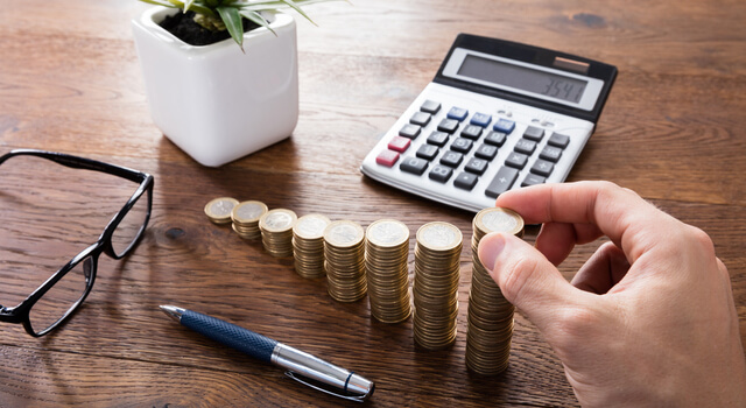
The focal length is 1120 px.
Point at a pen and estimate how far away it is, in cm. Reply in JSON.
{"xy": [278, 354], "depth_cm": 60.6}
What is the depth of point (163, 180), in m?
0.759
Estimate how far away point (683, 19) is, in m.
1.004
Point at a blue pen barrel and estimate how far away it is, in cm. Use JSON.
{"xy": [230, 335], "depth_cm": 61.6}
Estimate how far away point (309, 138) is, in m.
0.808
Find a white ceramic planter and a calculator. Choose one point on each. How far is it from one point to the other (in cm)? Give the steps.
White ceramic planter: at (220, 88), depth ≈ 71.6 cm
Calculator: at (493, 122), depth ≈ 78.0 cm
Difference across the image ≈ 18.2 cm
Depth difference = 78.0 − 71.6 = 6.4 cm
Straight-line distance = √(difference across the image² + depth difference²) = √(18.2² + 6.4²) = 19.3 cm
